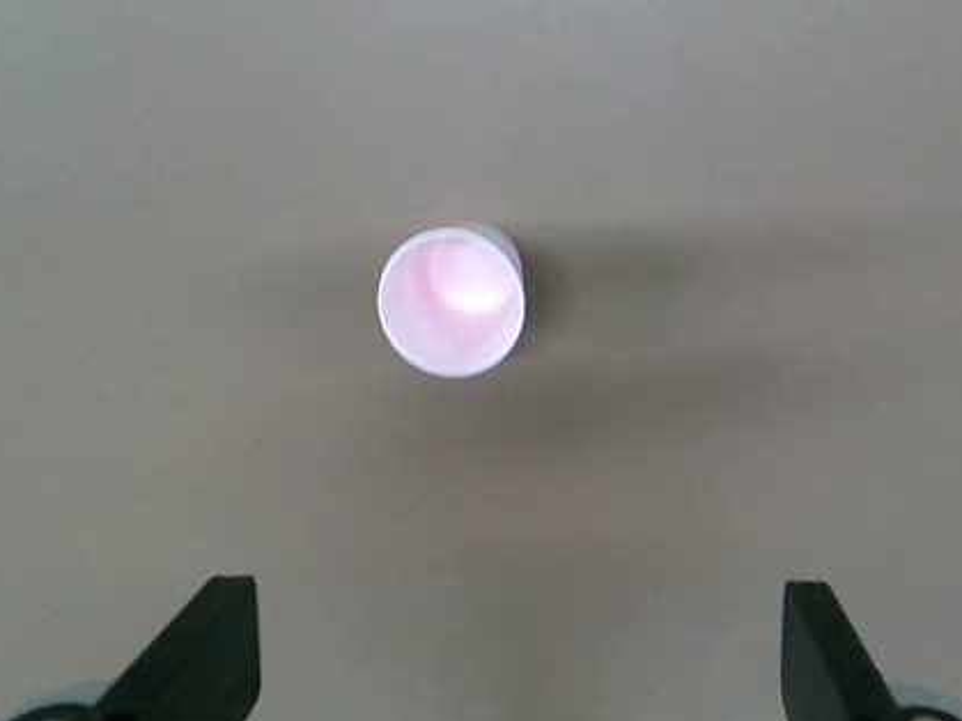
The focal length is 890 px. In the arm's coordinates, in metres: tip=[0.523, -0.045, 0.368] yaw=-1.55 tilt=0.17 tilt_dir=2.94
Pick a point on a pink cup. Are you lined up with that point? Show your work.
Pink cup: at (448, 299)
Going straight down, the gripper lands at: (585, 211)
Offset right in the picture ≈ -0.082 m
Offset up in the picture ≈ -0.050 m
Picture right, in the arm's axes = (cos(yaw), sin(yaw)) = (cos(-1.55), sin(-1.55)) = (0.021, -1.000)
Picture up, in the arm's axes = (-sin(yaw), cos(yaw)) = (1.000, 0.021)
Move = offset right × picture right + offset up × picture up = -0.082 × (0.021, -1.000) + (-0.050) × (1.000, 0.021) = (-0.052, 0.081) m
Goal = tip + move = (0.523, -0.045) + (-0.052, 0.081) = (0.471, 0.036) m
Length of the move = √((-0.052)² + 0.081²) = 0.096 m
Lined up (within 0.02 m)? 0.096 ≥ 0.02, so no
